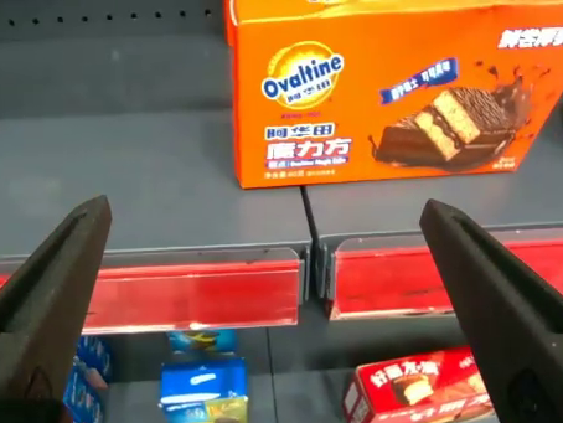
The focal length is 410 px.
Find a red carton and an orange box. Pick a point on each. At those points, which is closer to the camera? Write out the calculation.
Red carton: pixel (419, 392), depth ≈ 45.7 cm
Orange box: pixel (394, 88), depth ≈ 20.7 cm
Compare the depths: 20.7 < 45.7
Closer: orange box
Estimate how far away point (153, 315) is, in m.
0.231
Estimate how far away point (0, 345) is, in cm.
7.1
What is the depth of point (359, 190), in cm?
24.9
